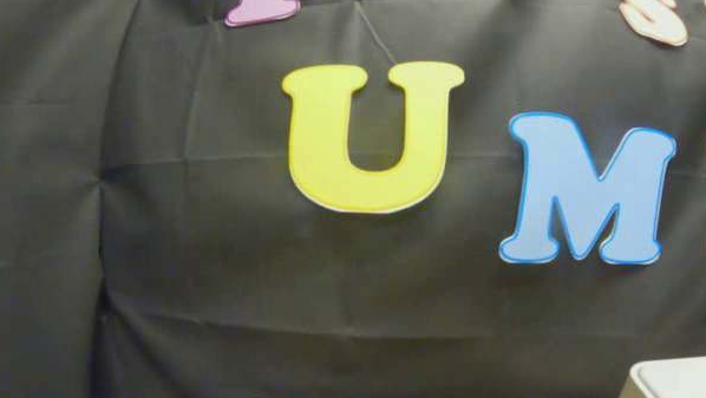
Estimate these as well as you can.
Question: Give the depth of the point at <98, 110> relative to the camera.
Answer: 34 in

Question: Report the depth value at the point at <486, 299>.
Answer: 28 in

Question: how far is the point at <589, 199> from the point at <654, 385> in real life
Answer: 18 in

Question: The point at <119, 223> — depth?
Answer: 33 in

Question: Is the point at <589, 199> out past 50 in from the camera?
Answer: no

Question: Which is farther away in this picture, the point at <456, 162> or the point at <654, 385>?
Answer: the point at <456, 162>

